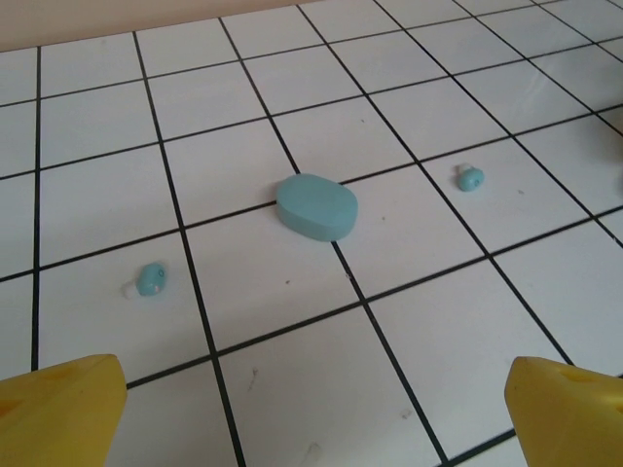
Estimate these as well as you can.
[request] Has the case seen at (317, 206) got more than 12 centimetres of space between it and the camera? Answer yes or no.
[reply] Yes
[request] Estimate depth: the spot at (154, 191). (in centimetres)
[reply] Roughly 30.2 centimetres.
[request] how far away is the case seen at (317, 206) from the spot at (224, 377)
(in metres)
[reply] I'd say 0.125 metres.
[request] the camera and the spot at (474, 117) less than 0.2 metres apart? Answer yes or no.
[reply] No
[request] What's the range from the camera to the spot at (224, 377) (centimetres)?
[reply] Roughly 22.3 centimetres from the viewpoint.
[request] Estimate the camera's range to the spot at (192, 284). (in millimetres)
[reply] 257 millimetres, roughly.
